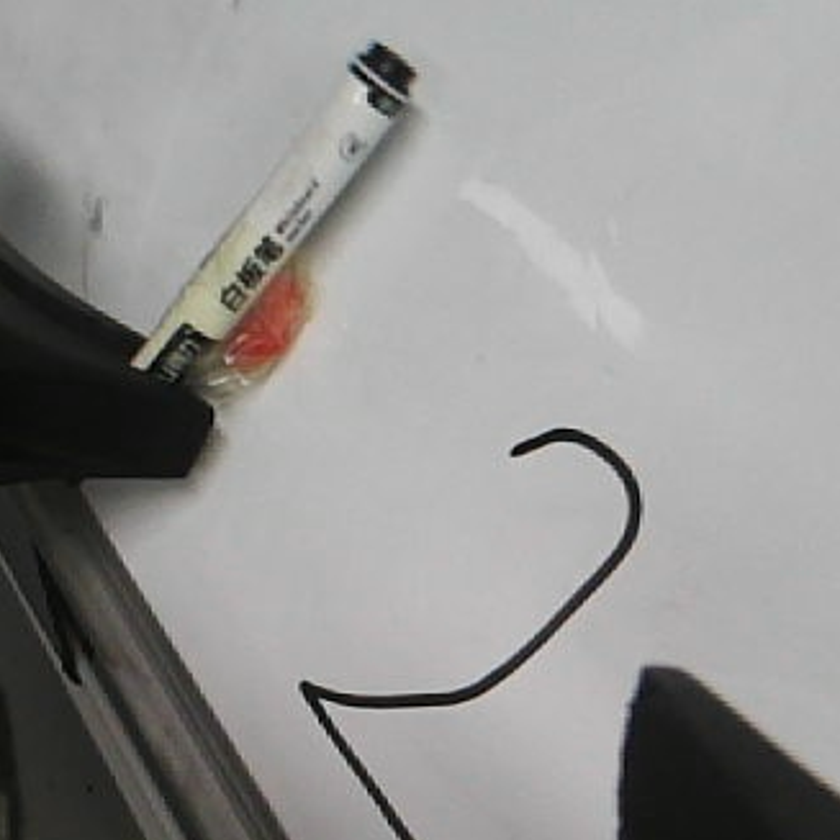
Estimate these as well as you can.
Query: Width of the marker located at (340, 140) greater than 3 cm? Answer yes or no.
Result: No.
